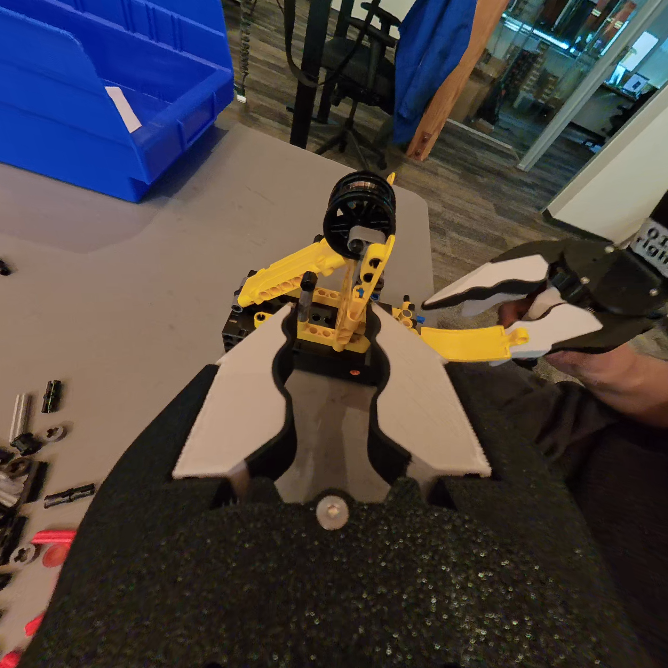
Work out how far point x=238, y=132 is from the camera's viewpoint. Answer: Maybe 34.3 cm.
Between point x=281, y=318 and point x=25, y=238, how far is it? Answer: roughly 20.4 cm
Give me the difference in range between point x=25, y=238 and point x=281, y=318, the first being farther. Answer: About 6.9 cm further away.
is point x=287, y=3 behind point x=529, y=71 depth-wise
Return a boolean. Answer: False
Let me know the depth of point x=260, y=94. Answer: I'd say 219.0 cm.
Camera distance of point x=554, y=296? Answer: 22.2 cm or so.
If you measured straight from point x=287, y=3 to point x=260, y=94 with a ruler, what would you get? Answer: 147.0 cm or so.
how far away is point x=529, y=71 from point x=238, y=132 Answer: Straight line: 564.4 cm.
